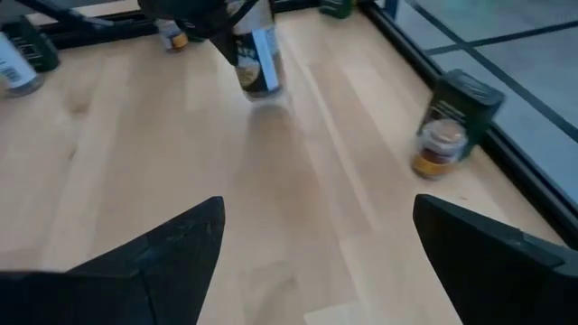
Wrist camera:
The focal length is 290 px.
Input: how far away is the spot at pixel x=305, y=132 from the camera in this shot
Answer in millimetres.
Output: 367 millimeters
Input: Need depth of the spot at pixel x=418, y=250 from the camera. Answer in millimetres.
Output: 263 millimeters
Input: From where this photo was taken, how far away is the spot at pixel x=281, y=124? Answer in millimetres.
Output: 378 millimeters
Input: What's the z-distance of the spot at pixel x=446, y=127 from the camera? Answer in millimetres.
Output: 279 millimeters
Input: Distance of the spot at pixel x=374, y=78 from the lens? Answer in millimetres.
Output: 428 millimeters
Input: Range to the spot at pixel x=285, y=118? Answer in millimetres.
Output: 385 millimeters
